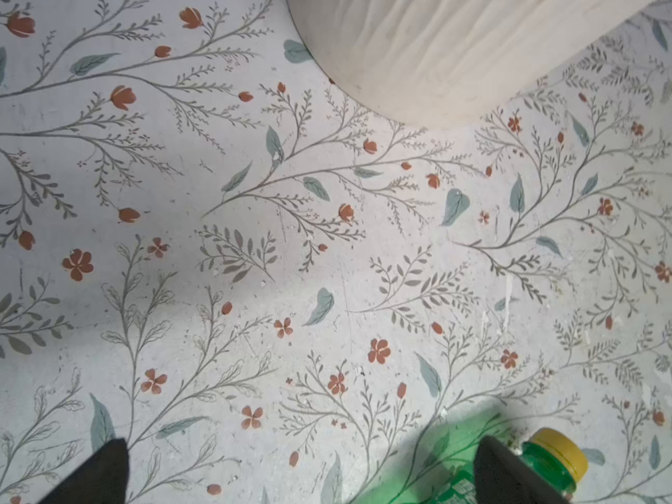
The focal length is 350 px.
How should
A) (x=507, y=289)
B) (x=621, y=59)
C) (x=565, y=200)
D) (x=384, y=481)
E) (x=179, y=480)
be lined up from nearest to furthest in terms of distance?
(x=179, y=480), (x=384, y=481), (x=507, y=289), (x=565, y=200), (x=621, y=59)

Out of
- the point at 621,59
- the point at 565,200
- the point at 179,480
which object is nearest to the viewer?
the point at 179,480

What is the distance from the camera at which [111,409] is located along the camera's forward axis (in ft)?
0.613

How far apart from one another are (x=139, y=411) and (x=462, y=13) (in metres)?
0.263

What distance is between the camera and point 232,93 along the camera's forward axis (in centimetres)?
24.2

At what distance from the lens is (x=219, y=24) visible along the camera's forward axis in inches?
9.77

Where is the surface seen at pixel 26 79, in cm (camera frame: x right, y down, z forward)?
(-19.4, -10.1, 20.1)

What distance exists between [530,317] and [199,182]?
0.868 ft

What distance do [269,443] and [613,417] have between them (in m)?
0.271

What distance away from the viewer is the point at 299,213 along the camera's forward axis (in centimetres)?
24.3

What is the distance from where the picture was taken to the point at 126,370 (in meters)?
0.193

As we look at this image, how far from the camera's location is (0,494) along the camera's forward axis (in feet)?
0.538

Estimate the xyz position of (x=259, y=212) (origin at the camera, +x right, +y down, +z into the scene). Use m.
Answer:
(-0.053, -0.025, 0.234)

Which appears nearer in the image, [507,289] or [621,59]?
[507,289]

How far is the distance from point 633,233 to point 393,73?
0.862ft

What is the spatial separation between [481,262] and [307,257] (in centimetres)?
13.7

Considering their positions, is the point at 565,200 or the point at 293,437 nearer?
the point at 293,437

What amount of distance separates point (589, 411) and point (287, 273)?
0.838 feet

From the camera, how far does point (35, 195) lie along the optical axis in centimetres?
19.2

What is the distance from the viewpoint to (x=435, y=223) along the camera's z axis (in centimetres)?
27.6

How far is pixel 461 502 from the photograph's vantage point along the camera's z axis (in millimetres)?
204

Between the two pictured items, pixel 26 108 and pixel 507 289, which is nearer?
pixel 26 108

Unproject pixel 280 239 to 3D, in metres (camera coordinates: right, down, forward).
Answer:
(-0.039, -0.008, 0.236)
